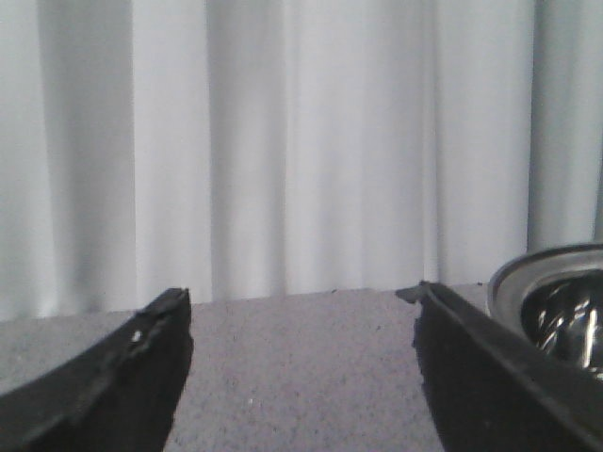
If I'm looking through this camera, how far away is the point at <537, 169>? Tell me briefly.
The z-distance from the camera to the point at <537, 169> is 616 mm.

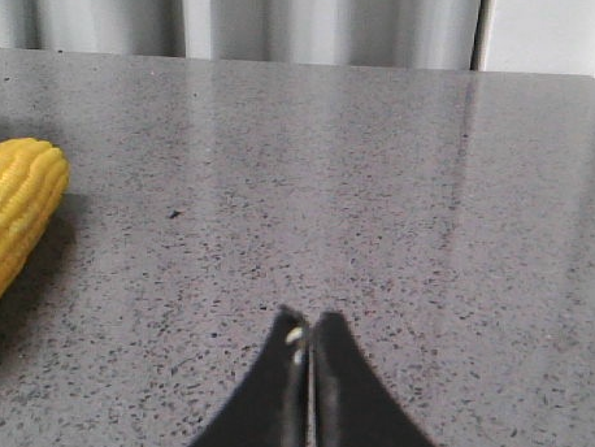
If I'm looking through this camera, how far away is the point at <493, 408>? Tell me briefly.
The z-distance from the camera to the point at <493, 408> is 230 mm.

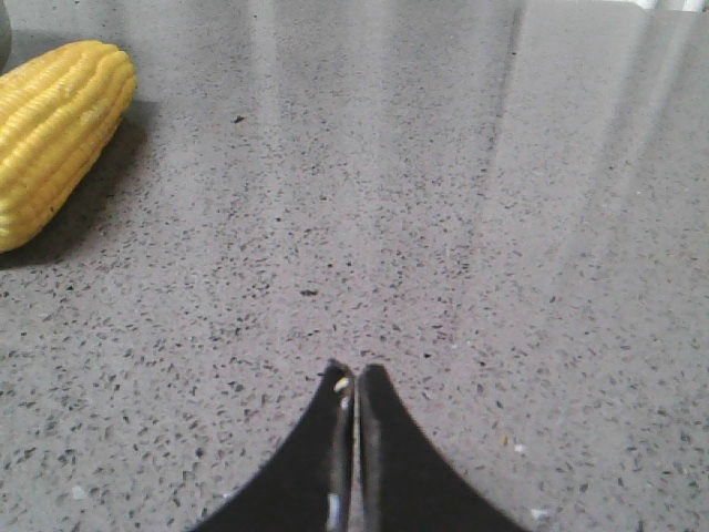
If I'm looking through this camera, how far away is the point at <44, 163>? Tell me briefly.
The z-distance from the camera to the point at <44, 163> is 204 mm.

